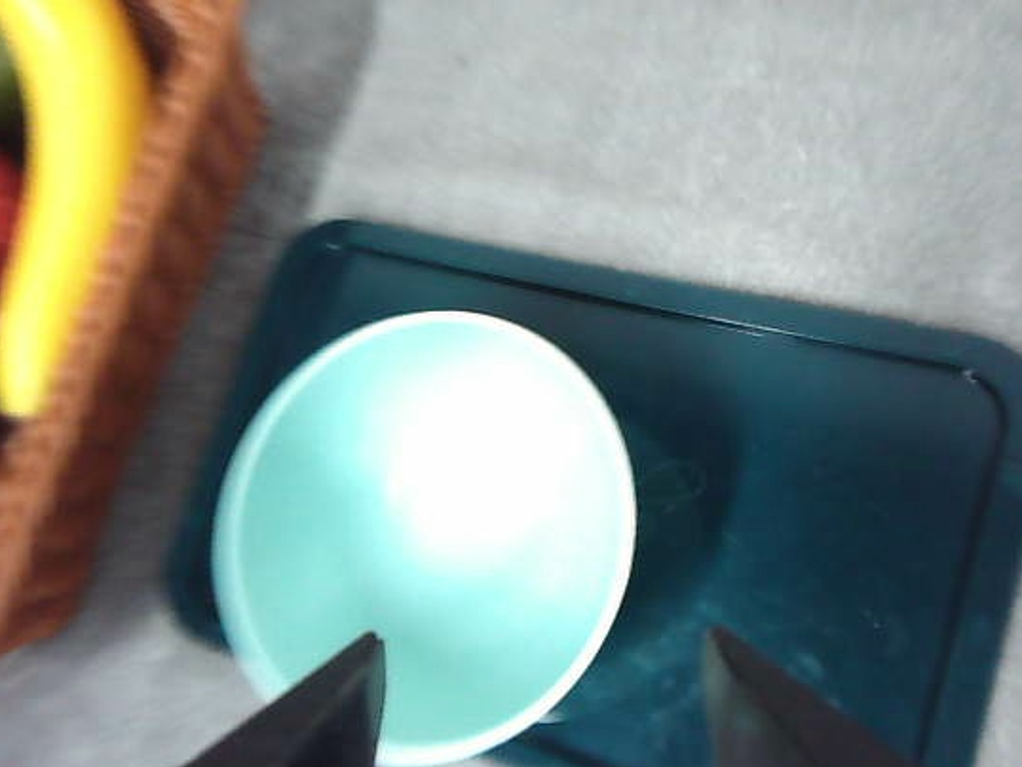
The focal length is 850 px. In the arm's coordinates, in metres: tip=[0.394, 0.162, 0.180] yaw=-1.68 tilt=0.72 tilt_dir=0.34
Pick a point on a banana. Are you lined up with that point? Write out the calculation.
Banana: pixel (61, 192)
Going straight down, the gripper lands at: (714, 676)
Error right in the image ≈ -0.206 m
Error up in the image ≈ 0.159 m
Image right, in the arm's axes = (cos(yaw), sin(yaw)) = (cos(-1.68), sin(-1.68)) = (-0.109, -0.994)
Image up, in the arm's axes = (-sin(yaw), cos(yaw)) = (0.994, -0.109)
Move = error right × image right + error up × image up = -0.206 × (-0.109, -0.994) + 0.159 × (0.994, -0.109) = (0.180, 0.187) m
Goal = tip + move = (0.394, 0.162) + (0.180, 0.187) = (0.574, 0.349) m
Length of the move = √(0.180² + 0.187²) = 0.260 m
Lined up (within 0.02 m)? 0.260 ≥ 0.02, so no
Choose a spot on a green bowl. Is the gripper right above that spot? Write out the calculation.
Green bowl: pixel (424, 532)
Going straight down, the gripper lands at: (714, 676)
Error right in the image ≈ -0.096 m
Error up in the image ≈ 0.046 m
Image right, in the arm's axes = (cos(yaw), sin(yaw)) = (cos(-1.68), sin(-1.68)) = (-0.109, -0.994)
Image up, in the arm's axes = (-sin(yaw), cos(yaw)) = (0.994, -0.109)
Move = error right × image right + error up × image up = -0.096 × (-0.109, -0.994) + 0.046 × (0.994, -0.109) = (0.056, 0.090) m
Goal = tip + move = (0.394, 0.162) + (0.056, 0.090) = (0.450, 0.252) m
Length of the move = √(0.056² + 0.090²) = 0.106 m
Lined up (within 0.02 m)? 0.106 ≥ 0.02, so no
